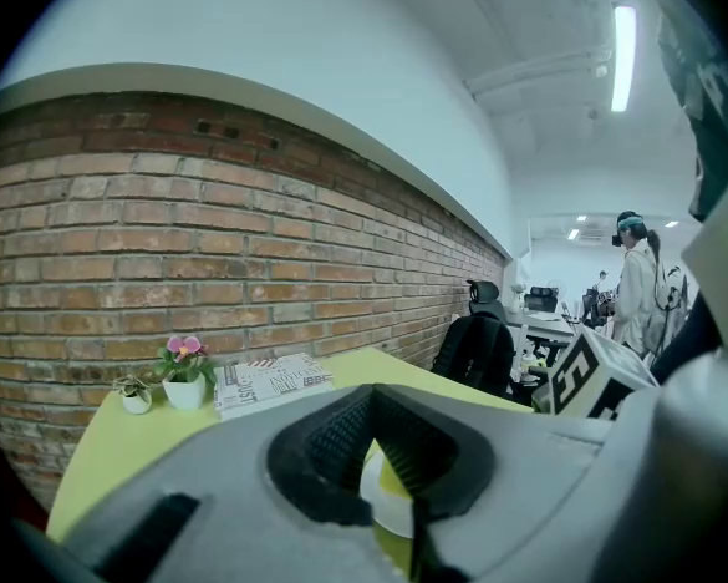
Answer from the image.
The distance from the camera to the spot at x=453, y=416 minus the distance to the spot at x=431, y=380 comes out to -397 millimeters.
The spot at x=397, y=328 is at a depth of 809 millimeters.
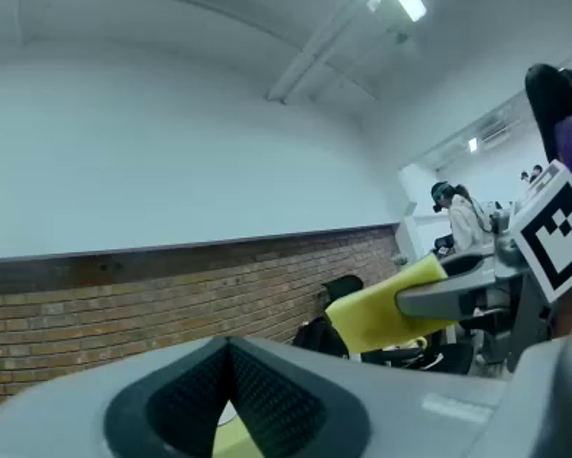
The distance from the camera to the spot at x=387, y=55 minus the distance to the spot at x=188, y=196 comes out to 1262 millimeters.
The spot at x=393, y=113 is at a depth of 2889 millimeters.
